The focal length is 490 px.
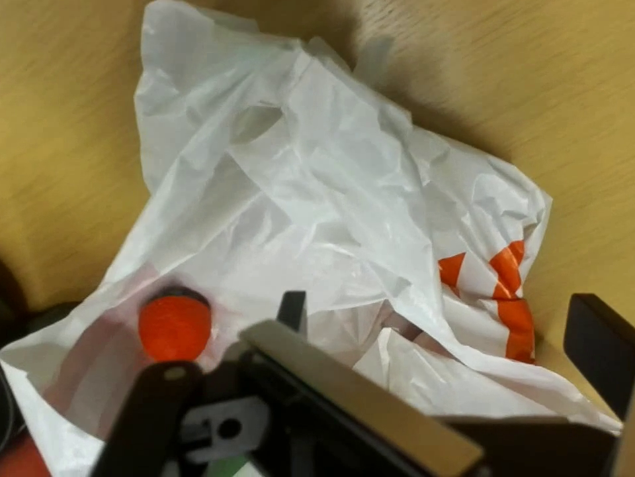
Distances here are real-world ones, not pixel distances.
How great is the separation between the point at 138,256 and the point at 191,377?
16.0 cm

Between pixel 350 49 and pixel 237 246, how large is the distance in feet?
0.441

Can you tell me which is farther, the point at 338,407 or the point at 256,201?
the point at 256,201

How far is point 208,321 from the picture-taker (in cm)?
32.1

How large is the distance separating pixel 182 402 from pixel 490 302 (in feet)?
0.712

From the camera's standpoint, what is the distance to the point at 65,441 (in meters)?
0.235

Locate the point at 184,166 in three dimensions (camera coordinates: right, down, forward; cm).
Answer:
(-6.3, -3.4, 23.7)

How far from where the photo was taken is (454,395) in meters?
0.297

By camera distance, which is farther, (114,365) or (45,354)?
(114,365)

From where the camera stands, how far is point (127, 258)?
249 millimetres

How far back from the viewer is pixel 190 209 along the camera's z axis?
10.21 inches

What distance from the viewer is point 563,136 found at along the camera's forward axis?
11.05 inches

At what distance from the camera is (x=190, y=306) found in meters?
0.310

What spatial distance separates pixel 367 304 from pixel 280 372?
0.222 metres

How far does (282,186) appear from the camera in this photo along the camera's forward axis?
25.2 centimetres

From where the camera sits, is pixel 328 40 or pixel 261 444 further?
pixel 328 40

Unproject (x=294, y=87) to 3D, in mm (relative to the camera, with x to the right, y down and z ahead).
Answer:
(-9, -64, 206)

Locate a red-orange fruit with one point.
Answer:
(174, 329)
